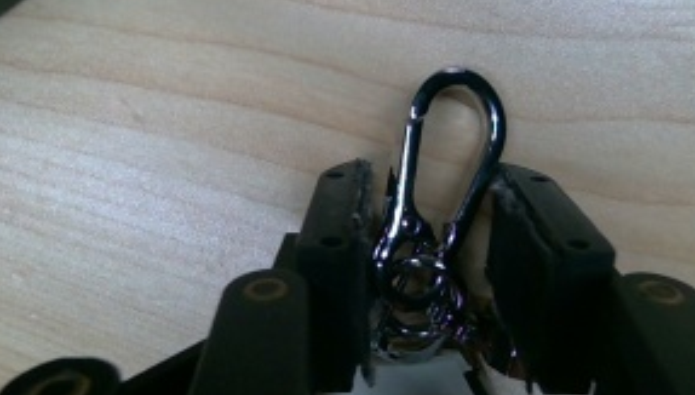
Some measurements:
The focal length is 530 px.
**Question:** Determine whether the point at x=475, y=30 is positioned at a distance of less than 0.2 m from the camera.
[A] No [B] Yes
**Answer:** [B] Yes

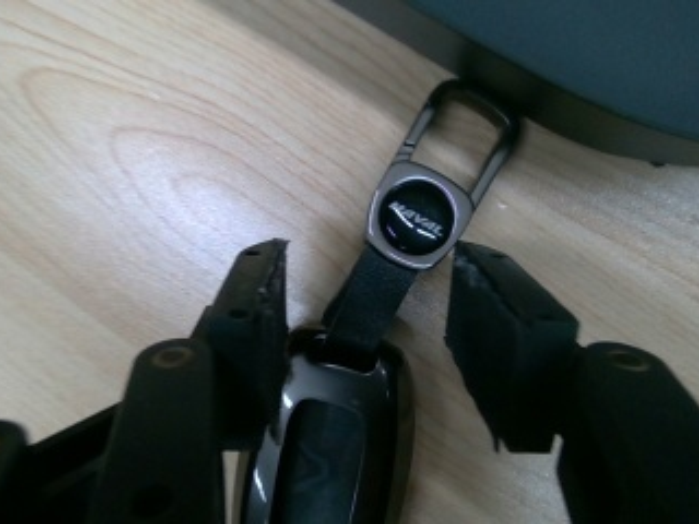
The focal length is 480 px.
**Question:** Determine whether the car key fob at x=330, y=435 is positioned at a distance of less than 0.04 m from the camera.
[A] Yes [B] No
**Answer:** [B] No

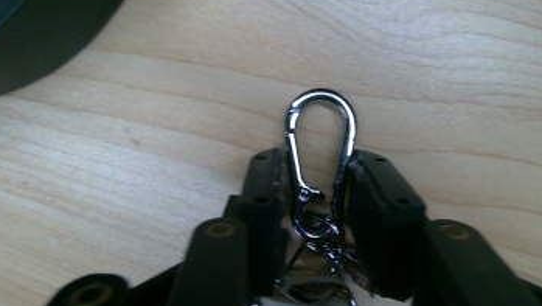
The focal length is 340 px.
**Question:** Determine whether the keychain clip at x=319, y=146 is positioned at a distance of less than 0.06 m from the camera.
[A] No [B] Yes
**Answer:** [A] No

